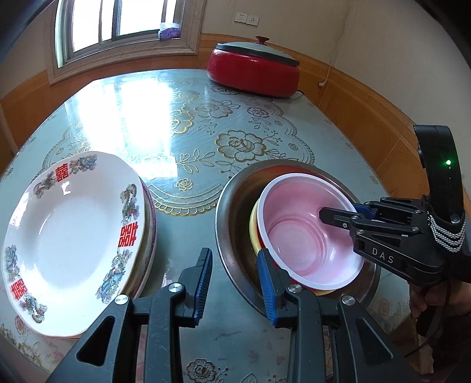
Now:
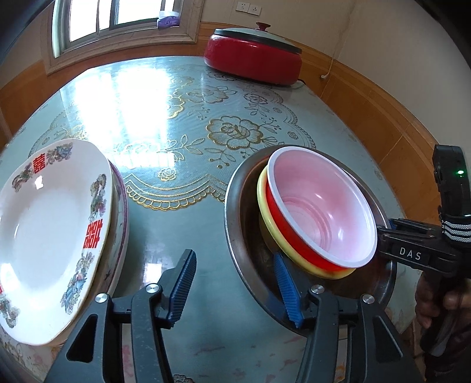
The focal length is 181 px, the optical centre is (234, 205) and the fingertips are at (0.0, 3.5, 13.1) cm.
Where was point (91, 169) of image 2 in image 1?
[119, 179]
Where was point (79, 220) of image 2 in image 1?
[109, 223]
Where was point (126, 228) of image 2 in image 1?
[155, 230]
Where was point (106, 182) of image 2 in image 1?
[136, 191]
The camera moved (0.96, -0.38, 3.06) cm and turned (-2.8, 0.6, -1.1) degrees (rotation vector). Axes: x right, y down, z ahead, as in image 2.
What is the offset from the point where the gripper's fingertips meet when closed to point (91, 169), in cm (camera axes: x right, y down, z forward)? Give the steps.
Same point in image 1: (119, 179)
Lens distortion: too large to triangulate
Depth by eye ≈ 11.9 cm
Right of the camera ≈ -12.5 cm
Down from the camera ≈ -3.1 cm
From the fingertips = (right, down, depth) - fingertips = (-12.5, -3.1, 11.9) - (0.0, 3.5, 13.1) = (-12.5, -6.6, -1.2) cm
Would the fingertips close on that exact spot? no
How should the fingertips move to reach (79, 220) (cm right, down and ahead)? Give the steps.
Same point in image 1: (109, 223)
Lens distortion: too large to triangulate
Depth by eye ≈ 11.5 cm
Right of the camera ≈ -13.7 cm
Down from the camera ≈ 1.3 cm
From the fingertips = (right, down, depth) - fingertips = (-13.7, 1.3, 11.5) - (0.0, 3.5, 13.1) = (-13.7, -2.2, -1.6) cm
Would the fingertips close on that exact spot? no
